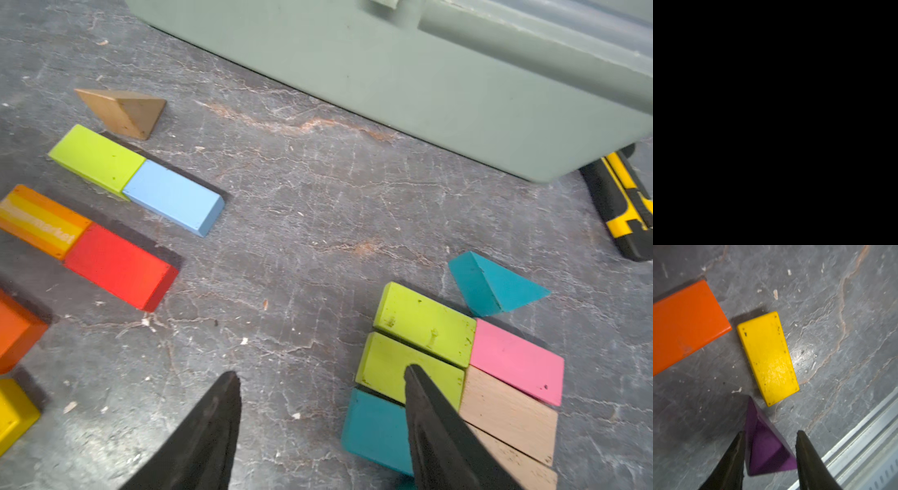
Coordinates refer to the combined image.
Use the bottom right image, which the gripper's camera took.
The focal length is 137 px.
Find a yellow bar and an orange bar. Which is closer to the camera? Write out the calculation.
Yellow bar: at (768, 357), depth: about 9.5 cm
Orange bar: at (661, 331), depth: about 7.3 cm
Comparison: 7.3 < 9.5
Closer to the camera: orange bar
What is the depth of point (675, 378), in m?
0.092
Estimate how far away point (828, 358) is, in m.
0.130
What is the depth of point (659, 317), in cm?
7.2
